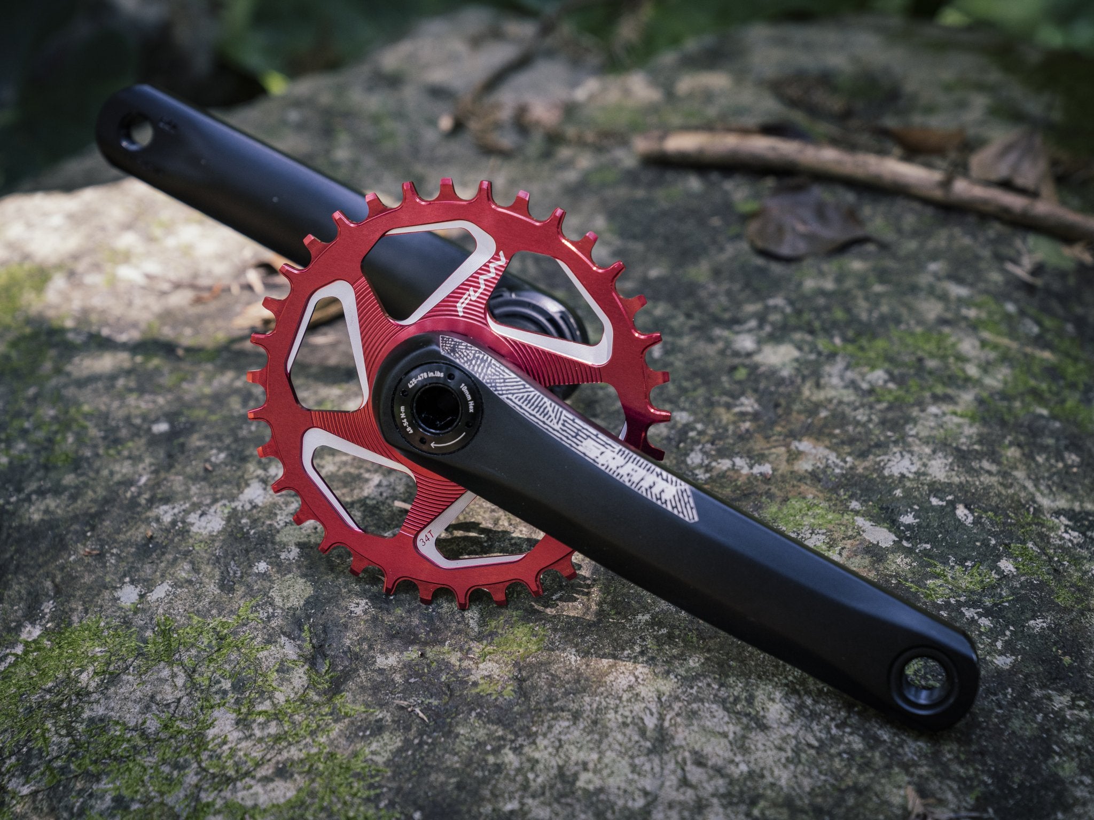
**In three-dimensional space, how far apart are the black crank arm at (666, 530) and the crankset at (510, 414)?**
approx. 6.0 cm

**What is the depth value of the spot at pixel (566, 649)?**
approx. 43.4 cm

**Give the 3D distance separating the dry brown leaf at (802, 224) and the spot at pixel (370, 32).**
approx. 35.5 cm

